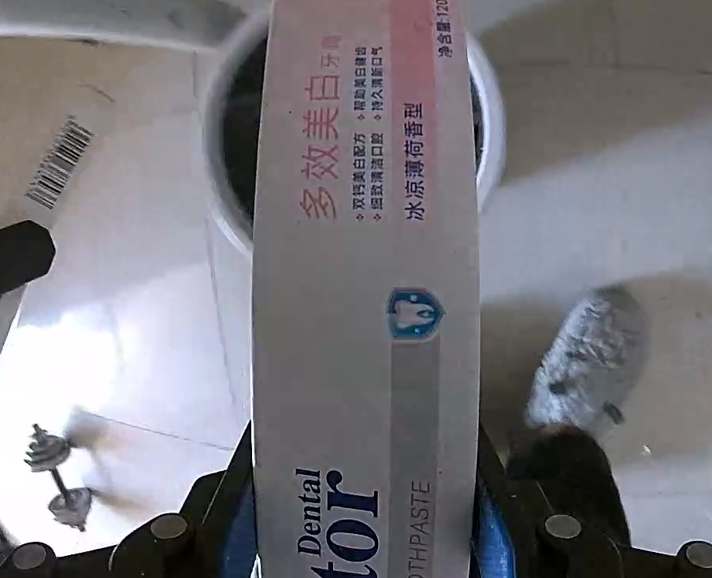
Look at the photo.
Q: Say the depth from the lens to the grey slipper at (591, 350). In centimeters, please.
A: 50.1 centimeters
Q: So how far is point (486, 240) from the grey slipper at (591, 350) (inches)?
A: 7.2 inches
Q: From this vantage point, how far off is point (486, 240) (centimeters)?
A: 57.8 centimeters
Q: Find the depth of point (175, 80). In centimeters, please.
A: 67.3 centimeters
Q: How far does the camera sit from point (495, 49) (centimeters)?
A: 51.6 centimeters
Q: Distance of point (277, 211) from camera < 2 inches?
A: no
